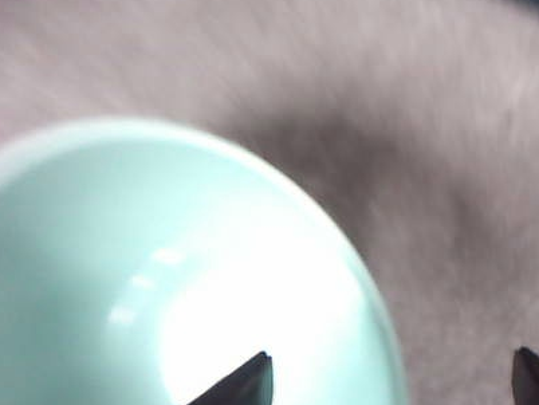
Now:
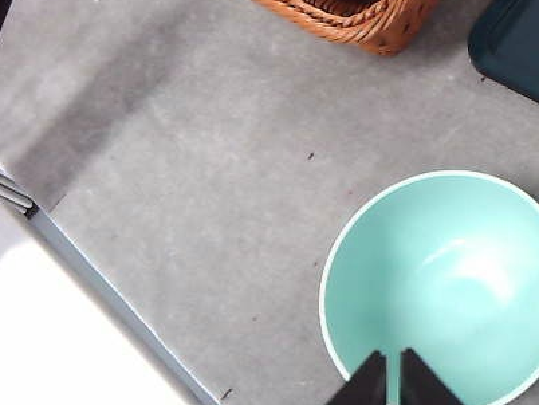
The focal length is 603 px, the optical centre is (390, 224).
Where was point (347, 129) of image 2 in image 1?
out of view
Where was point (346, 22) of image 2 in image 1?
out of view
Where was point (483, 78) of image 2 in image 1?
out of view
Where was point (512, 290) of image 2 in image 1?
[313, 309]
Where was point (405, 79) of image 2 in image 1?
out of view
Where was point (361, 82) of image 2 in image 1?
out of view
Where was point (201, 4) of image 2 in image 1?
out of view
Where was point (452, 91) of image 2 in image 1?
out of view
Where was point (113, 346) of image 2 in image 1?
out of view
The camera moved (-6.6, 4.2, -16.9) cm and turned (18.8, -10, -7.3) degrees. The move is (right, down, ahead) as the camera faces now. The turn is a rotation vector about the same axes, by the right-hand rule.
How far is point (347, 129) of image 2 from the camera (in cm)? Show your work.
In image 1: out of view, so can't triangulate
Depth by eye ≈ 40.2 cm
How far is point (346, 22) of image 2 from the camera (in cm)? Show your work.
In image 1: out of view, so can't triangulate
Depth by eye ≈ 35.0 cm
